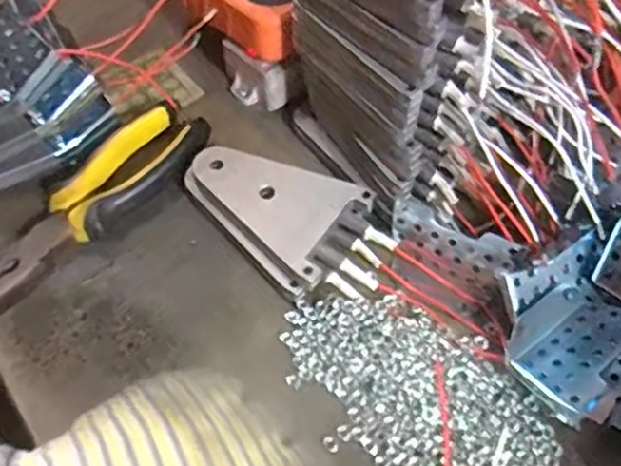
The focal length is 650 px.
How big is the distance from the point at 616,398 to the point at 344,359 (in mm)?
129

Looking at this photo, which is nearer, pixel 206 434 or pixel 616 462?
pixel 206 434

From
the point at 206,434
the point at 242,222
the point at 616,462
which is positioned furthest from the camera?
the point at 242,222

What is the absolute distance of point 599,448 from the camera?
11.95 inches

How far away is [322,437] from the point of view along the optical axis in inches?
11.89

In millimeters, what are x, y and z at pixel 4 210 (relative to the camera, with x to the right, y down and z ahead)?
(-179, -13, 382)

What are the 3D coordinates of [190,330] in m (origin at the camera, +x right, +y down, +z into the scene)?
(-0.062, 0.051, 0.340)

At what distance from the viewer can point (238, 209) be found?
360mm

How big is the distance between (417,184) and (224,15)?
156mm

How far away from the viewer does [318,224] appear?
0.35 metres

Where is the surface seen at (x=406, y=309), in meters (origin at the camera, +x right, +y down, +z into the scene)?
(0.050, 0.040, 0.338)

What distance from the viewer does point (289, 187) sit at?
14.34 inches

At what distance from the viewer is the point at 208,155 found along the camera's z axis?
1.227 feet

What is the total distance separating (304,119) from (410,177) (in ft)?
0.30

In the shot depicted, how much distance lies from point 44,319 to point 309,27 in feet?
0.69

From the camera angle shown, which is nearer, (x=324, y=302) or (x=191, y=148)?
(x=324, y=302)

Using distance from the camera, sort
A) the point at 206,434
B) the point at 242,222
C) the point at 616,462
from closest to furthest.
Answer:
the point at 206,434 < the point at 616,462 < the point at 242,222

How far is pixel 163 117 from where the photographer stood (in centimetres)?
40.2

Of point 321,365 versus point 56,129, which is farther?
point 56,129

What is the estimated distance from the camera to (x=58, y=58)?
1.088 ft

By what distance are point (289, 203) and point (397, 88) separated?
88 millimetres

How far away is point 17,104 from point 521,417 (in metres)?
0.29

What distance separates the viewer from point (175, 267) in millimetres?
360
